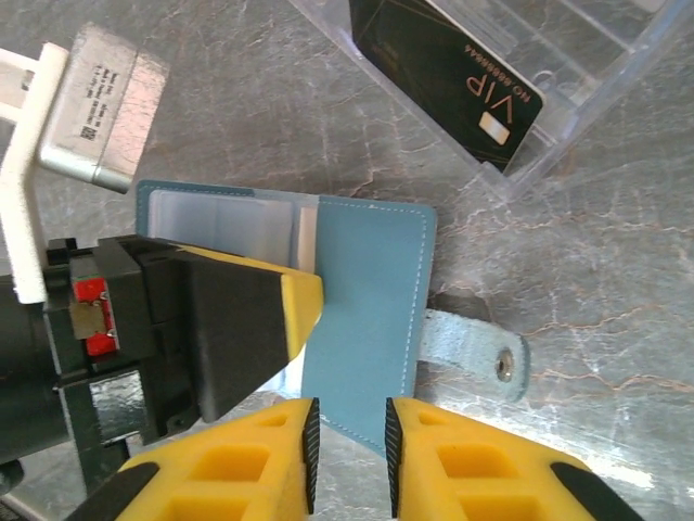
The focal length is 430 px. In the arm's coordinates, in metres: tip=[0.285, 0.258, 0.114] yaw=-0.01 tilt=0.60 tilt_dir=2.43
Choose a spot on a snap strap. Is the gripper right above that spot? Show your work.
Snap strap: at (478, 352)
Going straight down, the gripper lands at: (451, 331)
Error right in the picture ≈ 0.011 m
Error up in the picture ≈ -0.008 m
Picture right, in the arm's axes = (cos(yaw), sin(yaw)) = (cos(-0.01), sin(-0.01)) = (1.000, -0.010)
Picture up, in the arm's axes = (-sin(yaw), cos(yaw)) = (0.010, 1.000)
Move = error right · picture right + error up · picture up = 0.011 · (1.000, -0.010) + (-0.008) · (0.010, 1.000) = (0.011, -0.008) m
Goal = tip + move = (0.285, 0.258) + (0.011, -0.008) = (0.296, 0.250) m
Length of the move = √(0.011² + (-0.008)²) = 0.014 m
Lined up (within 0.02 m)? 0.014 < 0.02, so yes
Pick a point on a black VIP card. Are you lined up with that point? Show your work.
Black VIP card: at (445, 76)
Going straight down, the gripper lands at: (451, 331)
Error right in the picture ≈ 0.001 m
Error up in the picture ≈ 0.091 m
Picture right, in the arm's axes = (cos(yaw), sin(yaw)) = (cos(-0.01), sin(-0.01)) = (1.000, -0.010)
Picture up, in the arm's axes = (-sin(yaw), cos(yaw)) = (0.010, 1.000)
Move = error right · picture right + error up · picture up = 0.001 · (1.000, -0.010) + 0.091 · (0.010, 1.000) = (0.002, 0.091) m
Goal = tip + move = (0.285, 0.258) + (0.002, 0.091) = (0.287, 0.349) m
Length of the move = √(0.002² + 0.091²) = 0.091 m
Lined up (within 0.02 m)? 0.091 ≥ 0.02, so no
